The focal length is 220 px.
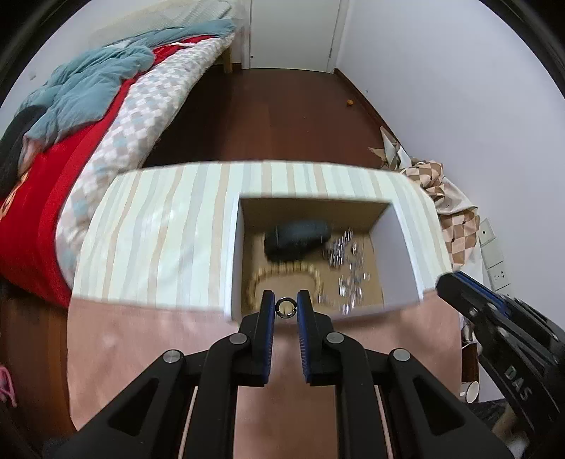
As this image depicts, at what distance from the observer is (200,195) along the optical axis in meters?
0.282

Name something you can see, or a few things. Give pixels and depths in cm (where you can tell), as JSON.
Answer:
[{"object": "white cardboard box", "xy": [234, 253], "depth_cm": 17.8}, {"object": "pink cloth", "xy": [141, 338], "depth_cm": 18.7}, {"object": "striped cloth", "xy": [159, 230], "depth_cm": 25.2}, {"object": "black band", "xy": [296, 238]}, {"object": "small dark ring", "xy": [284, 307]}, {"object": "wooden bead bracelet", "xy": [281, 270]}]

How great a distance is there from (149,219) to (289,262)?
0.653 ft

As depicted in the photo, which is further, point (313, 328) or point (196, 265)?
point (196, 265)

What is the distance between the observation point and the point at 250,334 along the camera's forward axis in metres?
0.077

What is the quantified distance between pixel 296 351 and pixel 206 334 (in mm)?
96

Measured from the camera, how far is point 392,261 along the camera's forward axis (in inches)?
8.72

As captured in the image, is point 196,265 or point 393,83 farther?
point 393,83

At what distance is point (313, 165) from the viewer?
330mm

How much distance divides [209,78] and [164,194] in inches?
71.66

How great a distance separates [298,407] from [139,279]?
0.231 metres

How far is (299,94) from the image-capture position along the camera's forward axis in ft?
4.326

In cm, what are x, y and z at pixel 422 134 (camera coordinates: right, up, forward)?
(68.1, 52.0, 81.6)

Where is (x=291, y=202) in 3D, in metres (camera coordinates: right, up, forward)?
(0.008, 0.038, 0.216)

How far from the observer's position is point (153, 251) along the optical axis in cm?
23.7

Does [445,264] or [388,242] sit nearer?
[388,242]

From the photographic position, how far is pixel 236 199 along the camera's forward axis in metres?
0.201

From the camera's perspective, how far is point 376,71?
1.041 meters
